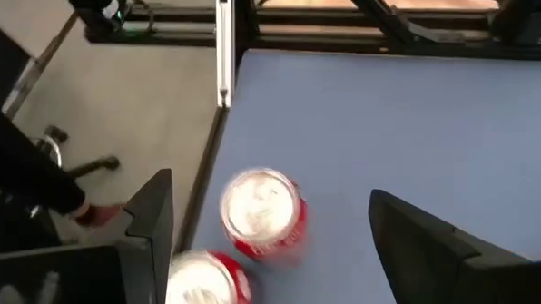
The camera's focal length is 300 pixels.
What's the depth to the point at x=392, y=15?
1: 368 mm
2: 210 mm
1
Taking the point at x=485, y=48 as the closer one, how much farther is the point at x=86, y=191?
1: 935 mm
2: 626 mm
1
Need to know if the point at x=403, y=5 is further from the camera than the point at x=409, y=87.
1: Yes
2: No
1
Is the point at x=410, y=261 nearer to the camera than the point at x=70, y=151, or the other way round?
1: the point at x=70, y=151
2: the point at x=410, y=261
2
How far is the point at x=409, y=87 located from the point at x=403, y=5?
1: 97 mm
2: 263 mm
3: 159 mm
4: 59 mm
3
